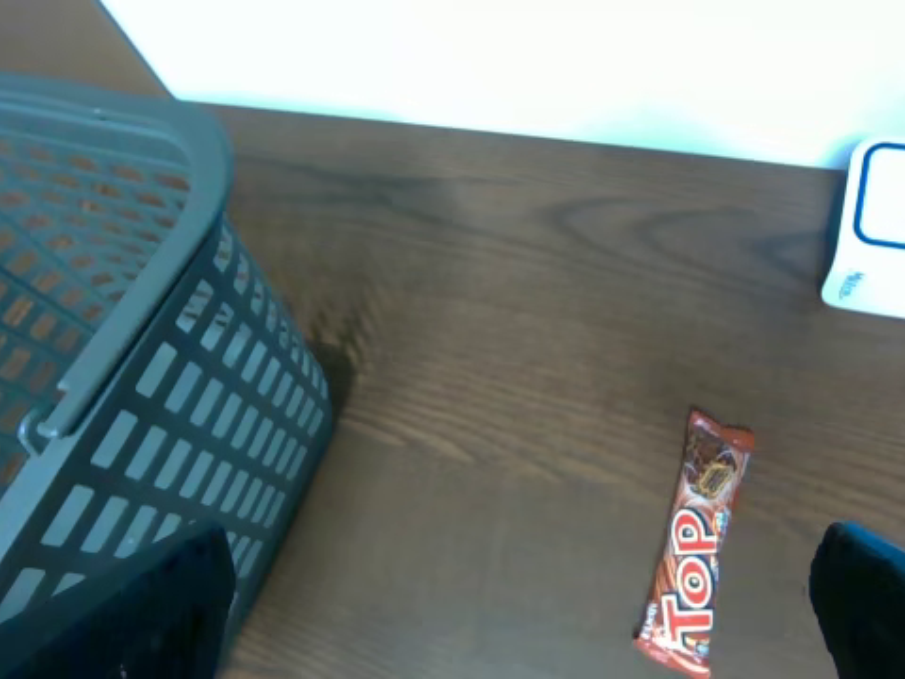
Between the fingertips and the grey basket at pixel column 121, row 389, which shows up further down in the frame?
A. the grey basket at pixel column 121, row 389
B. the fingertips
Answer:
B.
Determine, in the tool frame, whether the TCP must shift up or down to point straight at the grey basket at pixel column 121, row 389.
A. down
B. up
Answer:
A.
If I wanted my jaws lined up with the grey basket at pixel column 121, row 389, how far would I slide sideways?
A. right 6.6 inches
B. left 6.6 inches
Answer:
B.
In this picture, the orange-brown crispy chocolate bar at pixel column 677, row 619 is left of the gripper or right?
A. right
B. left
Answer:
A.
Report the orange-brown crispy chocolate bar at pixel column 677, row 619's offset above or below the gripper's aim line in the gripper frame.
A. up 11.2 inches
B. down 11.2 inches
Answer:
B.
